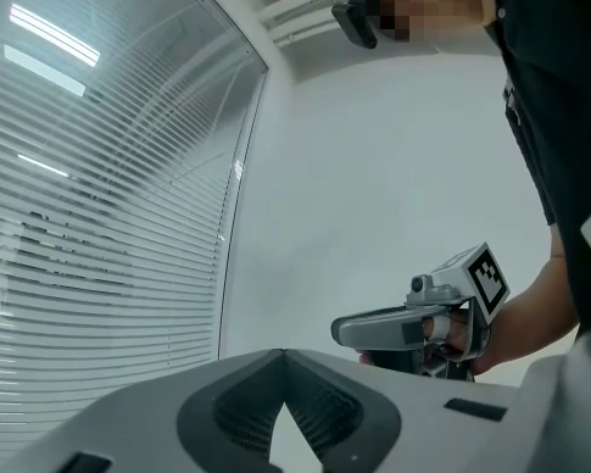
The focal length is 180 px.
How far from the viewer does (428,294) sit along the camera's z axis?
0.585ft

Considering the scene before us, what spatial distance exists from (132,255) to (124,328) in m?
0.172

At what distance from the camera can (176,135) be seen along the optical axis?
1.521 feet

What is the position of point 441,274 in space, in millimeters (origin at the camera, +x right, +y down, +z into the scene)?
(168, 40, 177)

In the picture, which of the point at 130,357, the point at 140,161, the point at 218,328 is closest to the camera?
the point at 130,357

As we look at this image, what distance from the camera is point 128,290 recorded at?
318 mm

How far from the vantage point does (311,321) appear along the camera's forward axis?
522 millimetres

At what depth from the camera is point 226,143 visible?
655 mm

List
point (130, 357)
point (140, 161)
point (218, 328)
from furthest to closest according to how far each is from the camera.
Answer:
point (218, 328), point (140, 161), point (130, 357)

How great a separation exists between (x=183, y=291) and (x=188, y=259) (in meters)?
0.096

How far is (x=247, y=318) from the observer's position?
565 mm

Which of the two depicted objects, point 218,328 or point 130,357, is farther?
point 218,328

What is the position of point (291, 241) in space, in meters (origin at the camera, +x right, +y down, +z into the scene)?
(-0.012, 0.018, 0.626)

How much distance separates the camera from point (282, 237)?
640 mm

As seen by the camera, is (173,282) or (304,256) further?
(304,256)

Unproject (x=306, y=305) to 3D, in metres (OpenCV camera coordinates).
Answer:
(0.035, 0.213, 0.541)

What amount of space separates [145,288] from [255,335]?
0.361m

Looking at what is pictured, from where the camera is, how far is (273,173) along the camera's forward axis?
2.482ft

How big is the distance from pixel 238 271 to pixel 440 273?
23.26 inches

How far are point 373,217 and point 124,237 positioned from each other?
0.701 meters

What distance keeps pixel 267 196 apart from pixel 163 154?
1.281 ft

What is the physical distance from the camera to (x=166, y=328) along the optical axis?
383 mm

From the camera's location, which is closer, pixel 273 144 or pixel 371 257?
pixel 371 257
